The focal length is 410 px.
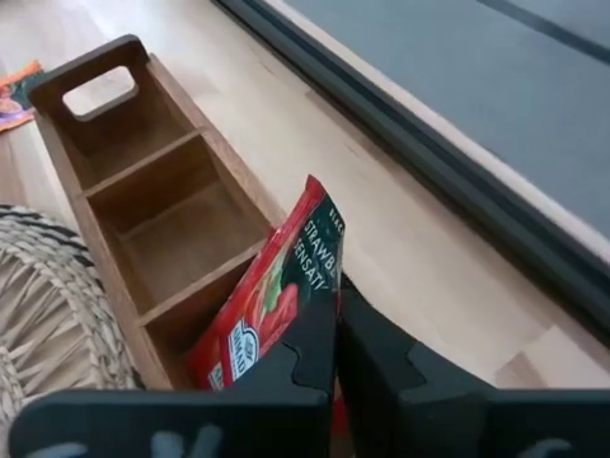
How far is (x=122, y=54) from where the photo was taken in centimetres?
23.3

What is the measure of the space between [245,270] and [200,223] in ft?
0.239

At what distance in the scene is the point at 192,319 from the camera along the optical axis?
0.165 m

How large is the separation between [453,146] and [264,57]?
0.164 m

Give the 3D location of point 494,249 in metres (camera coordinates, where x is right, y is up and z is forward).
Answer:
(0.093, -0.010, 0.205)

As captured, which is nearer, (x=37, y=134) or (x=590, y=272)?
(x=590, y=272)

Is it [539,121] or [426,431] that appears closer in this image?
[426,431]

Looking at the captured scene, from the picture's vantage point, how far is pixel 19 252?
233 millimetres

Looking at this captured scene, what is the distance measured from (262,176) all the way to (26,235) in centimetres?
14.4

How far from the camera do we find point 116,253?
0.596 ft

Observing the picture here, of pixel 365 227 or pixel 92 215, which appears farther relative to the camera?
pixel 365 227

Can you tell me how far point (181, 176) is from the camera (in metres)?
0.219

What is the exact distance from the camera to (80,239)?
0.770ft

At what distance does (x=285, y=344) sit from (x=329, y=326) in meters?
0.012

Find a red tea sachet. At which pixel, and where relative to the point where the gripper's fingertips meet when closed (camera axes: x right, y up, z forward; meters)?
[272, 299], offset (-0.018, -0.003, 0.024)

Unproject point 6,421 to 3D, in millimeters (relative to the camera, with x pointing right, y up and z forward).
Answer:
(-136, -88, 183)

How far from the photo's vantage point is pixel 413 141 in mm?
229

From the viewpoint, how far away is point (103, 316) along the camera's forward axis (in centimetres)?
20.5
